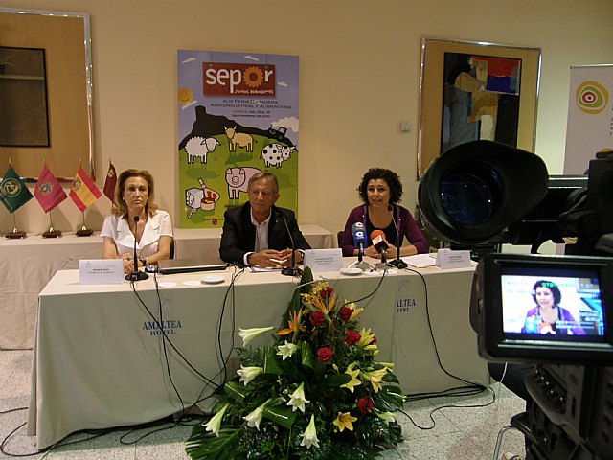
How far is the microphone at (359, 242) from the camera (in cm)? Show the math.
Edge pixels: (355, 222), (362, 259)
Real size across the view ≈ 20.1 cm
Size in pixels = √((362 − 355)² + (259 − 222)²) = 38 px
Focal length ≈ 500 px
Distance from the camera = focal length × real size ÷ size in pixels = 500 × 20.1 ÷ 38 = 264.5 cm
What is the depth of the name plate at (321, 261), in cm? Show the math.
Edge pixels: (303, 261), (343, 259)
Real size across the view ≈ 18.8 cm
Size in pixels = √((343 − 303)² + (261 − 259)²) = 40 px
Distance from the camera = focal length × real size ÷ size in pixels = 500 × 18.8 ÷ 40 = 235.0 cm
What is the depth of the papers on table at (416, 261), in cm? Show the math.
Edge pixels: (402, 260), (435, 258)
Real size across the view ≈ 17.5 cm
Size in pixels = √((435 − 402)² + (260 − 258)²) = 33 px
Distance from the camera = focal length × real size ÷ size in pixels = 500 × 17.5 ÷ 33 = 265.2 cm
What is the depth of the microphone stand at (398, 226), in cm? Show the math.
Edge pixels: (396, 205), (401, 268)
Real size across the view ≈ 31.8 cm
Size in pixels = √((401 − 396)² + (268 − 205)²) = 63 px
Distance from the camera = focal length × real size ÷ size in pixels = 500 × 31.8 ÷ 63 = 252.4 cm
